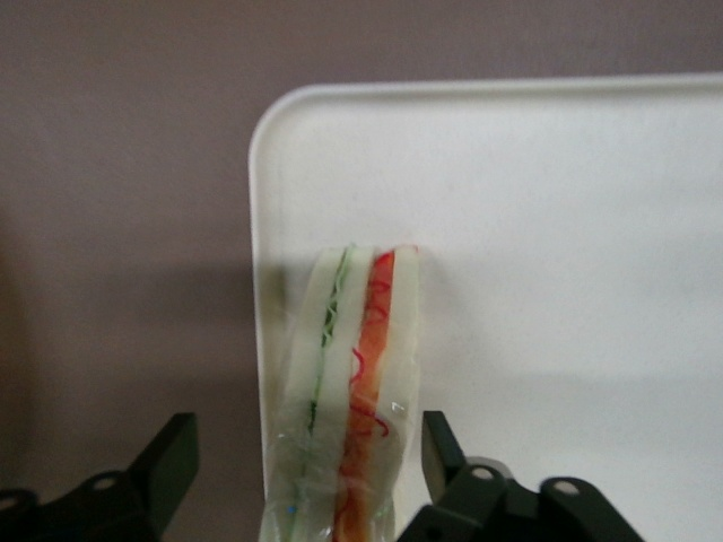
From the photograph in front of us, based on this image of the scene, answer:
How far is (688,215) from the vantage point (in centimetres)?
19.3

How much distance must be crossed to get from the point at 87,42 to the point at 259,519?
0.893 ft

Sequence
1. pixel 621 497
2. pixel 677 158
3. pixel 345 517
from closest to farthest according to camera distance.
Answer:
pixel 345 517 < pixel 677 158 < pixel 621 497

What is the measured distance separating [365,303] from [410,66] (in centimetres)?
11.0

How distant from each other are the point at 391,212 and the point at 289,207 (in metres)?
0.050

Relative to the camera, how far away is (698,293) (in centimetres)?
19.9

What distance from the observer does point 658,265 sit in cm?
19.9

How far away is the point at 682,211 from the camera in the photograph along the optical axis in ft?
0.635

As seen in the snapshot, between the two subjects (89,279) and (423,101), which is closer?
(423,101)

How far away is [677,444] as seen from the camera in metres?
0.213

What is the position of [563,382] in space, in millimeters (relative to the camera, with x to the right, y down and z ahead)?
(98, 52, 214)

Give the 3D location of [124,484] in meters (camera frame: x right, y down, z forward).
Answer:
(-0.057, 0.049, 0.103)

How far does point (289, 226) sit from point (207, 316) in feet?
0.225

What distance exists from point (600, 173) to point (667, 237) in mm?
42

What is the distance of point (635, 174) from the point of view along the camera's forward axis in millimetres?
193

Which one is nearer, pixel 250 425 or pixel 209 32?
pixel 209 32

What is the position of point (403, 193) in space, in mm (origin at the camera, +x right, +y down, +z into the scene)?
(19, -39, 207)

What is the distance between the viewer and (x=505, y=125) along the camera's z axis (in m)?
0.197

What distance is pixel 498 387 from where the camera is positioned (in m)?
0.219

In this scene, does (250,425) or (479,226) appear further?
(250,425)

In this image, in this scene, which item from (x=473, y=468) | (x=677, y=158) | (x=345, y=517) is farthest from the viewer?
(x=677, y=158)

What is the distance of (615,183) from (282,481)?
0.186 metres

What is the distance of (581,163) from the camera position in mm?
195
